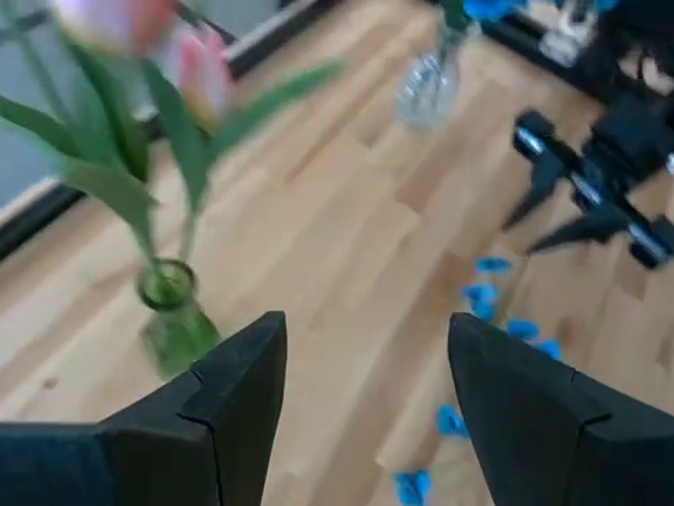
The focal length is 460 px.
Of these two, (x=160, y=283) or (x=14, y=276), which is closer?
(x=160, y=283)

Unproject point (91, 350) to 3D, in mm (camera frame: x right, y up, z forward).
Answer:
(-204, -81, 374)

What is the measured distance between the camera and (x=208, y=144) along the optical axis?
222 mm

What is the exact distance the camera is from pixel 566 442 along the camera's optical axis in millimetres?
63

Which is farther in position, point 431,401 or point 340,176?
point 340,176

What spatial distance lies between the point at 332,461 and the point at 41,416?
0.230m

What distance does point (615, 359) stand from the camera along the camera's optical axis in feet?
1.543

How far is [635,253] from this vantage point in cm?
40.7

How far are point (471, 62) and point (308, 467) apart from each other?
57.6 cm

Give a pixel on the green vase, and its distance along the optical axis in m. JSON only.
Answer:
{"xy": [180, 335], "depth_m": 0.332}

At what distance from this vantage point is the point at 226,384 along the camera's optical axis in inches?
2.70

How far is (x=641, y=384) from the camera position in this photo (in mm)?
462

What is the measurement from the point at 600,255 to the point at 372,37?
0.414 meters

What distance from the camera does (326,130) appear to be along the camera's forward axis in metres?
0.541

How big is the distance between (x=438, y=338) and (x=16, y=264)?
1.284 feet

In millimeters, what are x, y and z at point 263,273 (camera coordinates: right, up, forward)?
(-71, -20, 439)

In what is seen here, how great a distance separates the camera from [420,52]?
64.4 cm

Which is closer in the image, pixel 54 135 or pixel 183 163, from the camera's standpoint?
pixel 54 135
